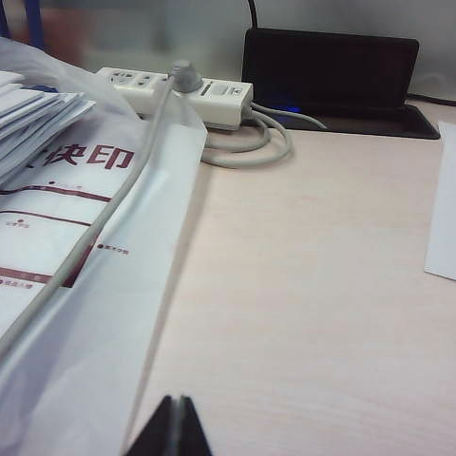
- Along the gripper's pointing direction, would the white power strip at column 224, row 100 lie beyond a 95 cm advance?
= no
- Which side of the fingers is the white power strip at column 224, row 100 on, and how far over? (Unit: centimeters) Number only. Count right as positive.
= 1.1
